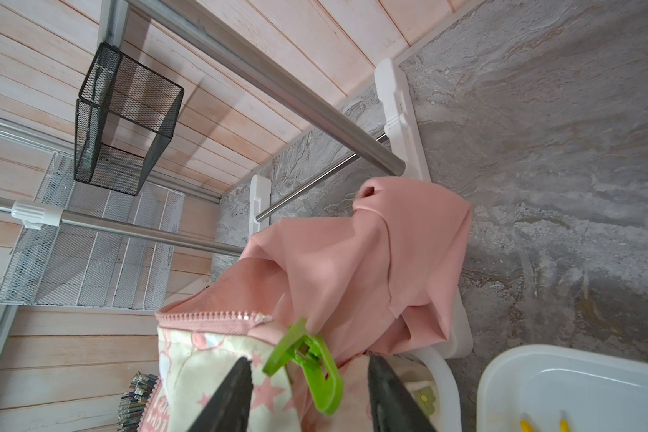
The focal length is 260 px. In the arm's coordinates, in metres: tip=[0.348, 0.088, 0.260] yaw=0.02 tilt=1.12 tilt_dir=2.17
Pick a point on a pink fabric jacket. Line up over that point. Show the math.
Pink fabric jacket: pixel (364, 273)
Where the gripper would land: (506, 353)
Error right in the picture ≈ -0.017 m
Error up in the picture ≈ 0.045 m
Picture right, in the arm's axes = (cos(yaw), sin(yaw)) = (cos(0.02), sin(0.02)) = (1.000, 0.020)
Picture up, in the arm's axes = (-sin(yaw), cos(yaw)) = (-0.020, 1.000)
Move = error right × picture right + error up × picture up = -0.017 × (1.000, 0.020) + 0.045 × (-0.020, 1.000) = (-0.018, 0.045) m
New position = tip + move = (0.348, 0.088) + (-0.018, 0.045) = (0.330, 0.133) m
Distance to move = √((-0.018)² + 0.045²) = 0.048 m
Lined up already (within 0.02 m)? 0.048 ≥ 0.02, so no
